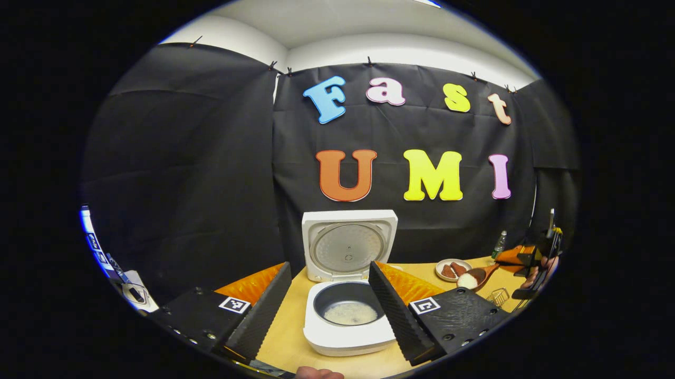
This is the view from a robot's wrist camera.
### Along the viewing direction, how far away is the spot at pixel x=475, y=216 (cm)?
Roughly 70.1 centimetres from the viewpoint.

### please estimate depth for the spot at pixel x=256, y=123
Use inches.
The depth is 29.9 inches.

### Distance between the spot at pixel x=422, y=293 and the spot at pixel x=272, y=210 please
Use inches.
Straight line: 36.1 inches.

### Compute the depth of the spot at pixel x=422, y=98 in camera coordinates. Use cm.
Depth: 73.5 centimetres.

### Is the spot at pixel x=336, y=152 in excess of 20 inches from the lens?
Yes

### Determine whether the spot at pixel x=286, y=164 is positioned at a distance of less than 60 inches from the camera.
Yes

